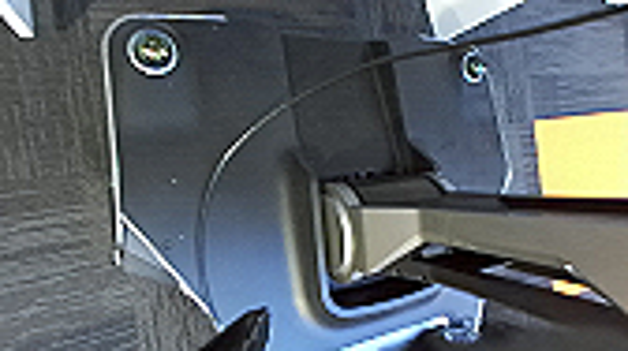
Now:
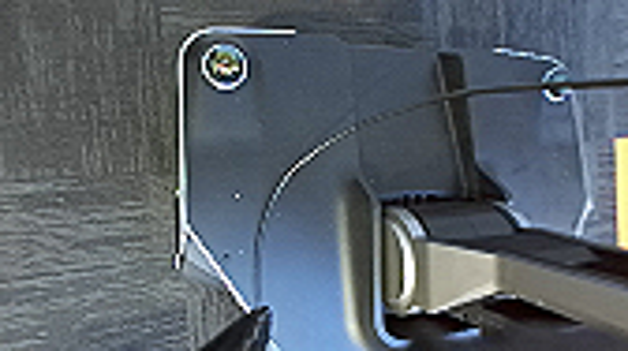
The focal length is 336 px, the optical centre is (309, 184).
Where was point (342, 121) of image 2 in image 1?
[277, 104]
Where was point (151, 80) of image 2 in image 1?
[80, 77]
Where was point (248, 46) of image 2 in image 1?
[177, 31]
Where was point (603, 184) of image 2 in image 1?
[527, 162]
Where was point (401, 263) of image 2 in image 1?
[342, 235]
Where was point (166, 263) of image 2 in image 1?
[107, 267]
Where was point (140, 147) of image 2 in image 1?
[72, 148]
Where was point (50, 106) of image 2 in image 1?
out of view
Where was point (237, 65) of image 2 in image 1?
[166, 50]
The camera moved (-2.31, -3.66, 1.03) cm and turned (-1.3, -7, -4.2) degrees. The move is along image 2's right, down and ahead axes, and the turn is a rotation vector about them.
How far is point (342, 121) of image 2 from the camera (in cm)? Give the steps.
Same point in image 1: (277, 104)
Lens distortion: small
With the camera's turn undone = (277, 104) rotated by (1.3, 7, 4.2) degrees = (324, 96)
Shift in y = 96 - 121 = -25 px
Pixels from centre = 96 - 184 = -88 px
Depth = (focal length * move down - pixels from centre * move ahead) / shift = (336 * (-3.66) - (-88) * 1.03) / (-25) = (-1229.76 - (-90.64)) / (-25) = -1139.12 / (-25) = 45.6 cm
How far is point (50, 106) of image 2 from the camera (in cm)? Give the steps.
Same point in image 1: out of view, so can't triangulate
Estimated depth ≈ 59.3 cm
